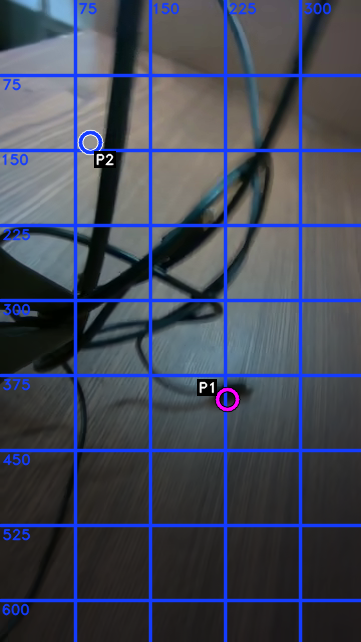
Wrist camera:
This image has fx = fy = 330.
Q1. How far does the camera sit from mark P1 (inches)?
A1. 9.5 in

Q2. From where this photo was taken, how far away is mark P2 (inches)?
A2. 16.3 in

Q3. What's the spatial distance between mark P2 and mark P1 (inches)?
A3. 14.4 in

